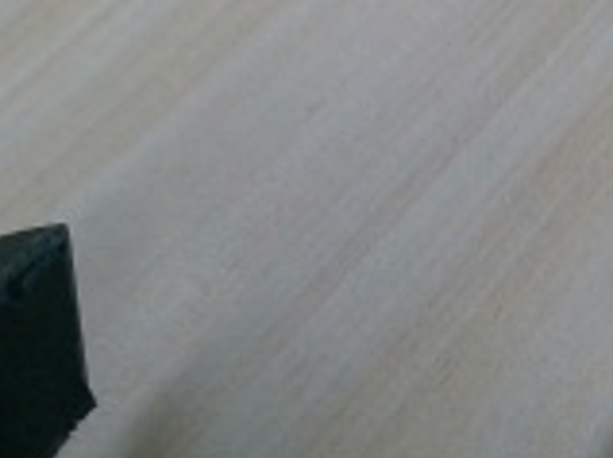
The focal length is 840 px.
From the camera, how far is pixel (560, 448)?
0.109 meters
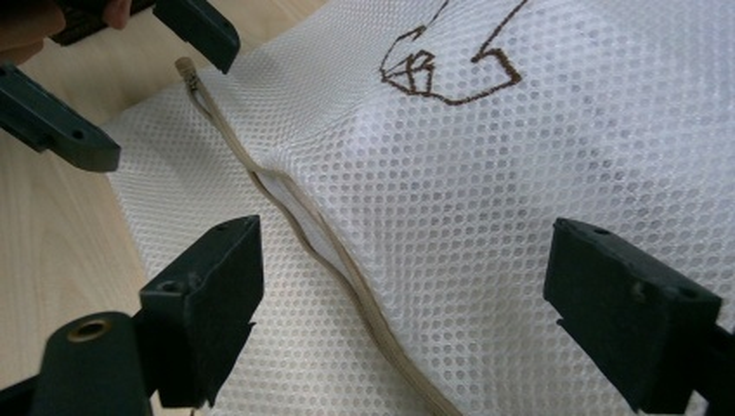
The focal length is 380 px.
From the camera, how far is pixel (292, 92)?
0.227 meters
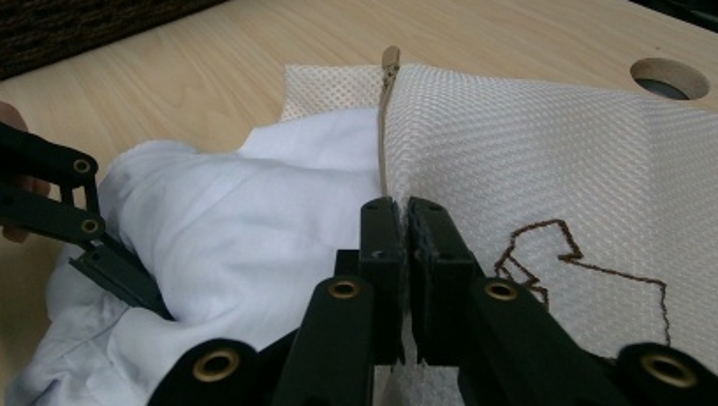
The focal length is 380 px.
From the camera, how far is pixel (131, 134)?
0.254 meters
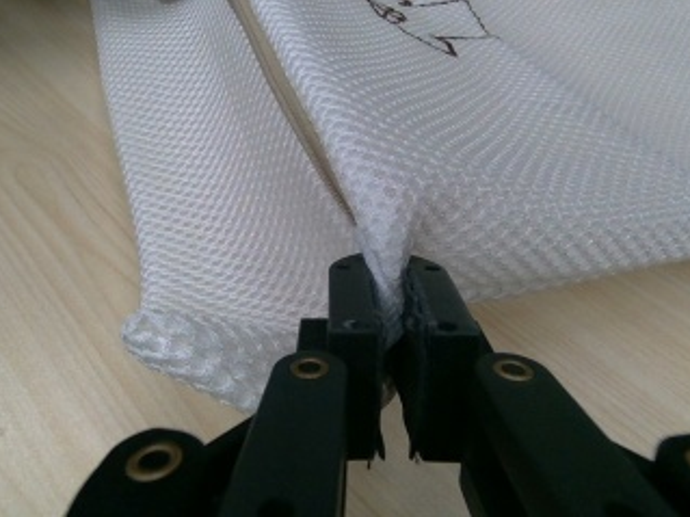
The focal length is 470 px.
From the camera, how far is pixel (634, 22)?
0.240 meters
